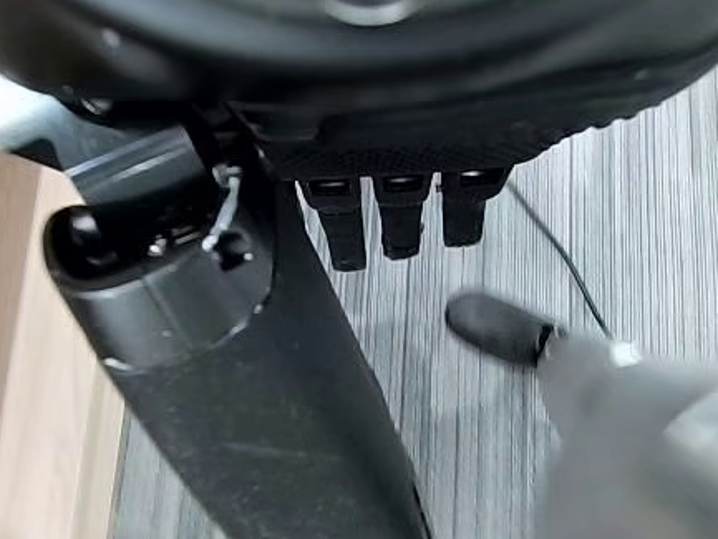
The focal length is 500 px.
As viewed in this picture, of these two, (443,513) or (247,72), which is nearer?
(247,72)

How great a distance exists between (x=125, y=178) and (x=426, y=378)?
0.54 m

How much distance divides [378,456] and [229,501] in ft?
0.09

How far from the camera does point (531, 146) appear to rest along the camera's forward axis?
0.07 meters

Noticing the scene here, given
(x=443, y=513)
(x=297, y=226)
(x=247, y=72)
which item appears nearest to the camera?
(x=247, y=72)

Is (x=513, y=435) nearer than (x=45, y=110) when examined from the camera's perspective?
No

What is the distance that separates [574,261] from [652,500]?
1.405 ft

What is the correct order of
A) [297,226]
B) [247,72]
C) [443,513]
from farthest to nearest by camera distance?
1. [443,513]
2. [297,226]
3. [247,72]

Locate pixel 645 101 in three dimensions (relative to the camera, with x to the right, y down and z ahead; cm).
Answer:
(3.6, -2.1, 6.6)

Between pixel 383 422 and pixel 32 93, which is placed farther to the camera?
pixel 383 422

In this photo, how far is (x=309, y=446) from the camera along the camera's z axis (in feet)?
0.26

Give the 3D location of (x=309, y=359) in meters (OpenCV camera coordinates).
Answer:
(-0.008, 0.014, 0.076)

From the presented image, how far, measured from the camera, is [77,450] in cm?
51.6

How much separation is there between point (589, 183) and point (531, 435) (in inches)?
11.61

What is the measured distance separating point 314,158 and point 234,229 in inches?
0.59

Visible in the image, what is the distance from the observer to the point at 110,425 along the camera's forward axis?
0.56m

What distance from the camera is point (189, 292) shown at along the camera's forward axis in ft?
0.21

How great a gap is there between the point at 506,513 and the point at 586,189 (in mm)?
374

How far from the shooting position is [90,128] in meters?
0.06

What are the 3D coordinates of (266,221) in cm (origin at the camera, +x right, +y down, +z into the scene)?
(-1.3, -0.7, 7.1)

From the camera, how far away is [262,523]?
8.1 cm

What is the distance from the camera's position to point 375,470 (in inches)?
3.52

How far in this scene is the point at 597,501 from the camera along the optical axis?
0.677 feet
